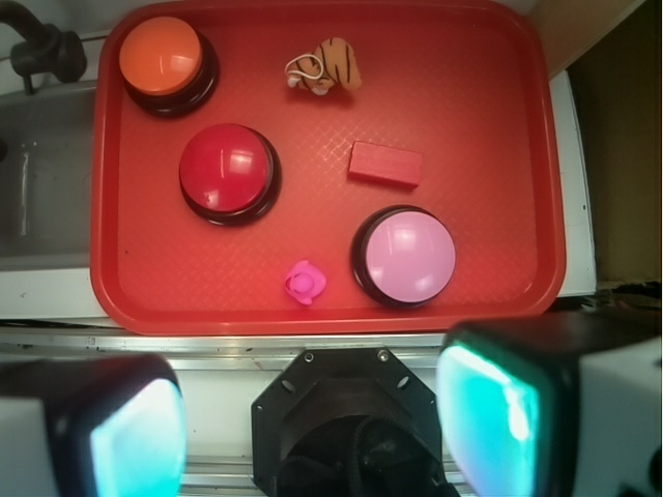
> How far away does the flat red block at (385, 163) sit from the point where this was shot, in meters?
0.284
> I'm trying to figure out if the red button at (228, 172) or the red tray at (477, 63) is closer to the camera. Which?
red button
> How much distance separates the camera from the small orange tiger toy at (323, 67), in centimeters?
26.2
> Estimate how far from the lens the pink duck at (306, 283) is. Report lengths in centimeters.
27.7
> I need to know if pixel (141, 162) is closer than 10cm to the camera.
No
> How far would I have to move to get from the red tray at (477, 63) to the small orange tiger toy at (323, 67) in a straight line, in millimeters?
151
